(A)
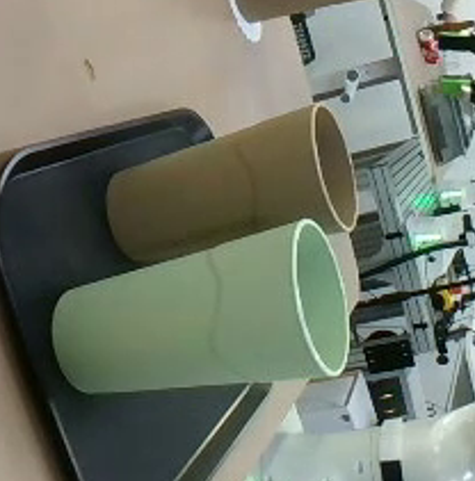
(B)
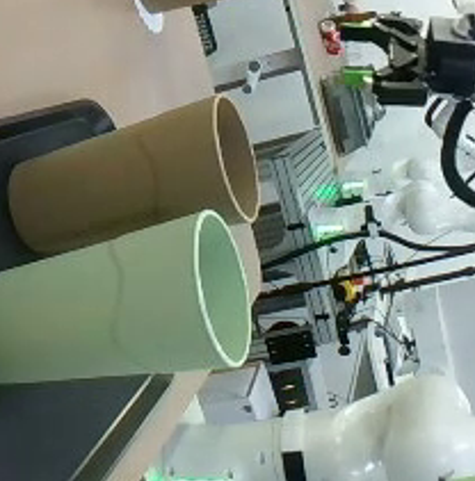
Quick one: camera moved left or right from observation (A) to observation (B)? right
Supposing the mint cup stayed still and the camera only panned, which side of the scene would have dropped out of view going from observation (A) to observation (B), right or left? left
